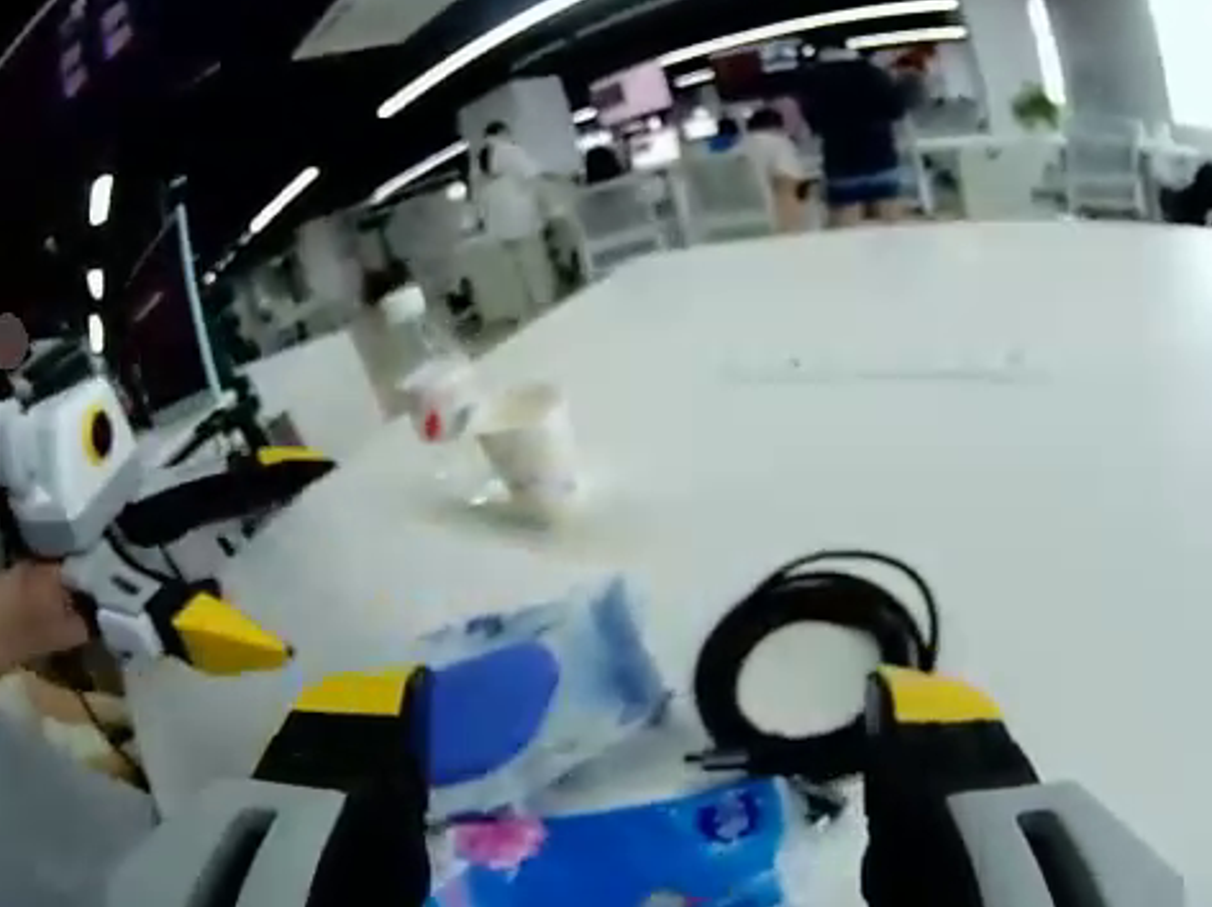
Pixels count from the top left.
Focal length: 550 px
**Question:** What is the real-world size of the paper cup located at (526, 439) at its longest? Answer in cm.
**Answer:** 9.6 centimetres

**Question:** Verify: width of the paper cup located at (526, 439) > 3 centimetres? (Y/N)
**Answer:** Y

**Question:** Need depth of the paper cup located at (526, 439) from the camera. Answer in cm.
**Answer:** 33.7 centimetres

